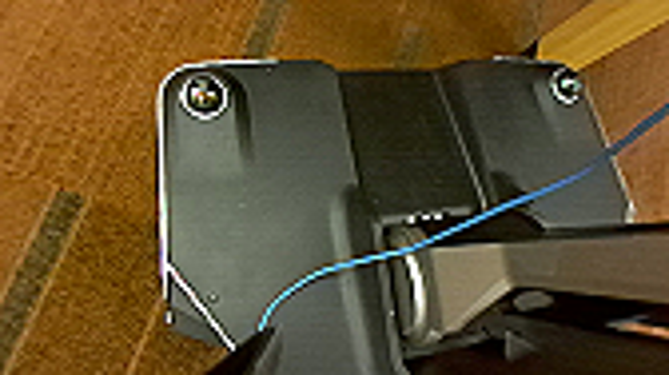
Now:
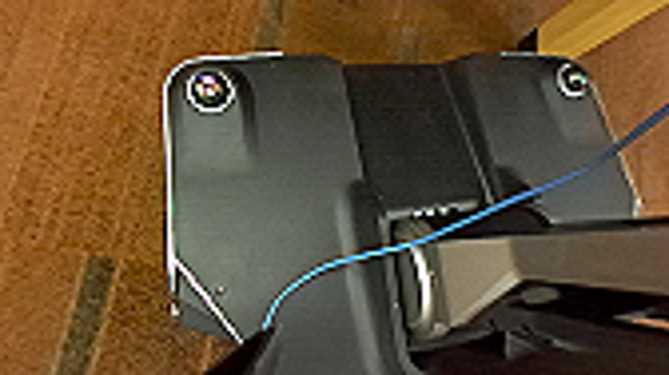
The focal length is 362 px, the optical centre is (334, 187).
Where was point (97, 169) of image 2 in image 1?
[83, 107]
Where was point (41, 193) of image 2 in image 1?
[24, 122]
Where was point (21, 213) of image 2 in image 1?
[2, 137]
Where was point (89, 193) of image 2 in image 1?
[70, 128]
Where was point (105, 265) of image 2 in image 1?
[73, 200]
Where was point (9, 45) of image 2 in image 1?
out of view
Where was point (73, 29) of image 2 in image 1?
out of view
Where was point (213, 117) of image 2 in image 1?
moved
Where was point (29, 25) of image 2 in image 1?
out of view
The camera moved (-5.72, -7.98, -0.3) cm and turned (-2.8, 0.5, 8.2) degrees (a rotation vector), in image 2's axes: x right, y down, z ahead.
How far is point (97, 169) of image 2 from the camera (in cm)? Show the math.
In image 1: (83, 107)
Lens distortion: small
Without the rotation = (83, 107) rotated by (2.8, -0.5, -8.2) degrees = (66, 125)
Parallax in y = 125 − 169 = -44 px
Pixels from centre = 125 − 187 = -62 px
Depth = (focal length × move down − pixels from centre × move ahead) / parallax = (362 × (-7.98) − (-62) × (-0.3)) / (-44) = (-2888.76 − 18.6) / (-44) = -2907.36 / (-44) = 66.1 cm
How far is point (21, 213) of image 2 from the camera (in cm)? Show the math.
In image 1: (2, 137)
Lens distortion: small
Without the rotation = (2, 137) rotated by (2.8, -0.5, -8.2) degrees = (-11, 167)
Parallax in y = 167 − 213 = -46 px
Pixels from centre = 167 − 187 = -20 px
Depth = (focal length × move down − pixels from centre × move ahead) / parallax = (362 × (-7.98) − (-20) × (-0.3)) / (-46) = (-2888.76 − 6) / (-46) = -2894.76 / (-46) = 62.9 cm
